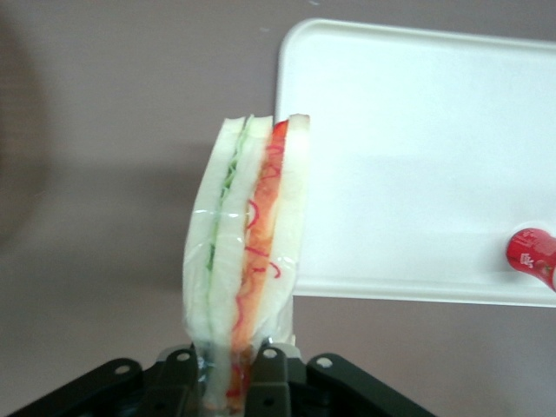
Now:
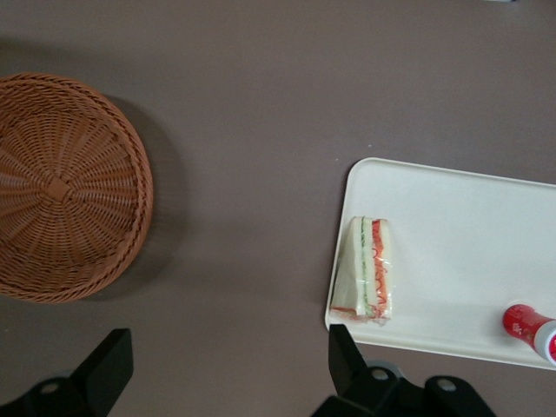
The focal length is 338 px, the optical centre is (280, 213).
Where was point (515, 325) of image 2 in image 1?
[524, 256]
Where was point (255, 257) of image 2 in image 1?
[159, 188]
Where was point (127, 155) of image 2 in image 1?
out of view
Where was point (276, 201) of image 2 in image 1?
[179, 101]
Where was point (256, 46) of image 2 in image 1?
out of view
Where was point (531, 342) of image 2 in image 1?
[547, 277]
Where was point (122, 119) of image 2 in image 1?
out of view
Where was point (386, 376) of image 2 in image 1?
on the gripper
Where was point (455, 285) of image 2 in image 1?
[444, 208]
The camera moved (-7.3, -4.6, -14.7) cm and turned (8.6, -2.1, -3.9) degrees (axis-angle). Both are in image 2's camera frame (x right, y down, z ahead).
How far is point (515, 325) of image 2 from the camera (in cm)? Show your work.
Same point in image 1: (524, 256)
Lens distortion: small
With the camera's turn undone = (524, 256) rotated by (-8.6, 2.1, 3.9) degrees = (547, 329)
Disparity in x = 547 - 515 = 32 px
Pixels from centre = 547 - 280 = 267 px
Depth = (focal length * move right - pixels from centre * move ahead) / disparity = (338 * (-7.3) - 267 * (-14.7)) / 32 = (-2467.4 - (-3924.9)) / 32 = 1457.5 / 32 = 45.5 cm
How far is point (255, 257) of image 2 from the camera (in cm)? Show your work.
Same point in image 1: (159, 188)
Lens distortion: small
With the camera's turn undone = (159, 188) rotated by (-8.6, 2.1, 3.9) degrees = (173, 231)
Disparity in x = 173 - 255 = -82 px
Pixels from centre = 173 - 280 = -107 px
Depth = (focal length * move right - pixels from centre * move ahead) / disparity = (338 * (-7.3) - (-107) * (-14.7)) / (-82) = (-2467.4 - 1572.9) / (-82) = -4040.3 / (-82) = 49.3 cm
